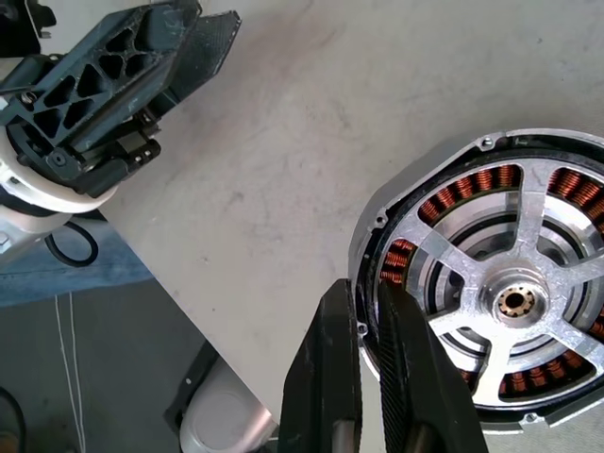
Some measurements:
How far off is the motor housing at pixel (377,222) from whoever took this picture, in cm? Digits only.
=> 9.6
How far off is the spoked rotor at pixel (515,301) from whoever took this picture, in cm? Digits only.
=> 9.2
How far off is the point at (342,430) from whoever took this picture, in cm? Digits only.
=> 6.0
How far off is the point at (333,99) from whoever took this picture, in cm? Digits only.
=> 18.0
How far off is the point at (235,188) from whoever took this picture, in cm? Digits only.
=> 21.1
